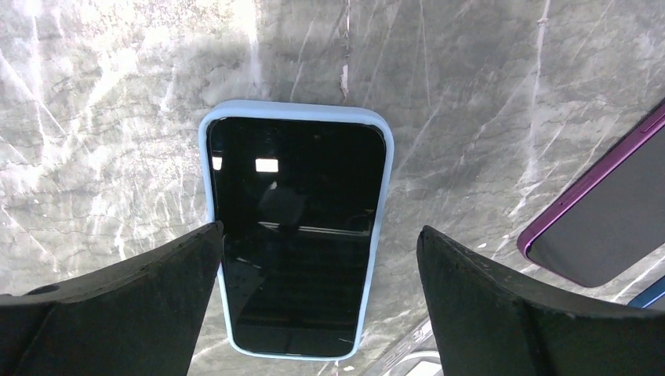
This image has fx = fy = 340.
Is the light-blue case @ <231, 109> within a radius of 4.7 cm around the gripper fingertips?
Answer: No.
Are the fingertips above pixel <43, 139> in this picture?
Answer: No.
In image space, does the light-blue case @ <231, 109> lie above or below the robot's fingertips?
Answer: Above.
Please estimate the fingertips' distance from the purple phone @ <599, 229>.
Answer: 15.1 cm.
